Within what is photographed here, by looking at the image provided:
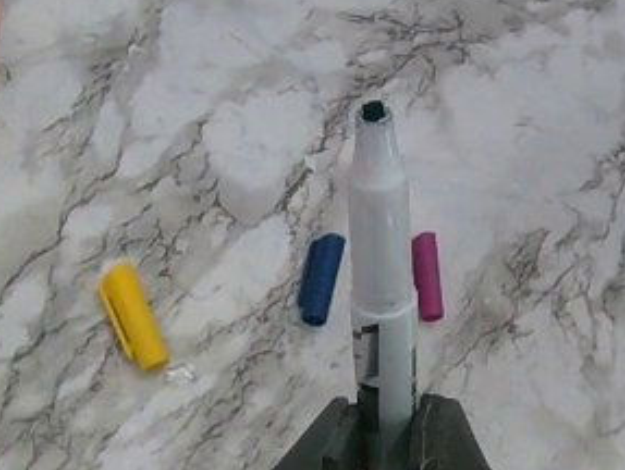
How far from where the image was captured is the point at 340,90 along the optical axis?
1.416ft

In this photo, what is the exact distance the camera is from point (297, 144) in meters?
0.406

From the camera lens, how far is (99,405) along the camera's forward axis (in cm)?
32.0

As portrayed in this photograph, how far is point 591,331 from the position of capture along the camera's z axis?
0.418 meters

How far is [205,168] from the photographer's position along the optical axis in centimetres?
38.3

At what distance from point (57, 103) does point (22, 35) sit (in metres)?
0.034

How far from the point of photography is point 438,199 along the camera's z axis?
0.423m

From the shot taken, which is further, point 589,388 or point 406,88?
point 406,88

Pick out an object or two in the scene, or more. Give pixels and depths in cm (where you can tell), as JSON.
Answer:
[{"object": "magenta cap", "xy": [427, 275]}, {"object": "yellow cap", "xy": [133, 316], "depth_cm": 33.1}, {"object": "blue cap", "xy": [319, 275], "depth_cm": 36.9}]

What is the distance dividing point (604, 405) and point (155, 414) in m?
0.215

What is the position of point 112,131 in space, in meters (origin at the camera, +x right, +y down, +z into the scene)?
(-0.082, -0.042, 0.376)

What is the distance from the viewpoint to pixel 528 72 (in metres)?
0.488

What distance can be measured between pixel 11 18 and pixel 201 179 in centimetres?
10.2

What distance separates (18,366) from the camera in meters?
0.318

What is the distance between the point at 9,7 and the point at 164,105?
0.240 feet

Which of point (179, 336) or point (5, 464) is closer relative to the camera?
point (5, 464)

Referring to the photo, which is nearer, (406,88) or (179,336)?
(179,336)

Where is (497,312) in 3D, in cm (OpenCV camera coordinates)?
(8.9, 3.7, 40.3)
